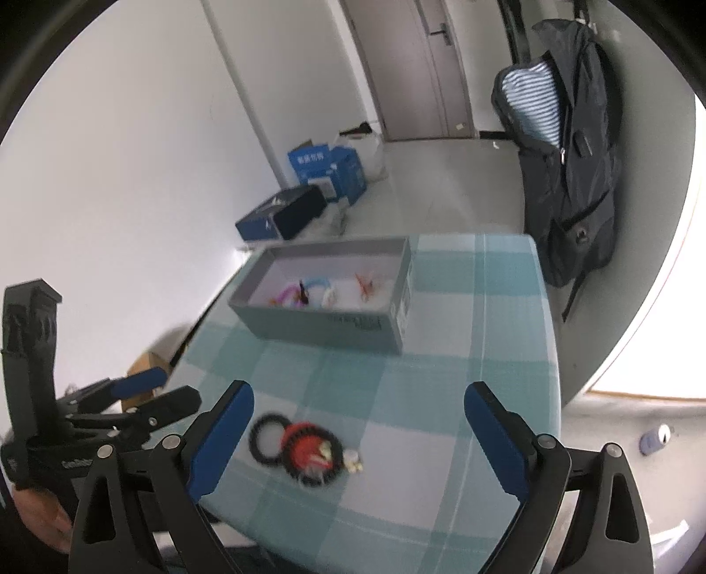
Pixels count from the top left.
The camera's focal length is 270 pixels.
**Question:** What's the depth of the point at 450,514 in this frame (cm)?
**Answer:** 14.1 centimetres

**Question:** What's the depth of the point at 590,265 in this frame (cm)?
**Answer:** 34.8 centimetres

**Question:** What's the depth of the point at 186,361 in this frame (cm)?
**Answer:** 31.6 centimetres

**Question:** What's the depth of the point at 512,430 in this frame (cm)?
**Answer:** 7.0 centimetres

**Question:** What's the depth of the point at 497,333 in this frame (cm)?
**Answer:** 22.6 centimetres

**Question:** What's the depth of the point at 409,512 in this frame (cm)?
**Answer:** 15.1 centimetres

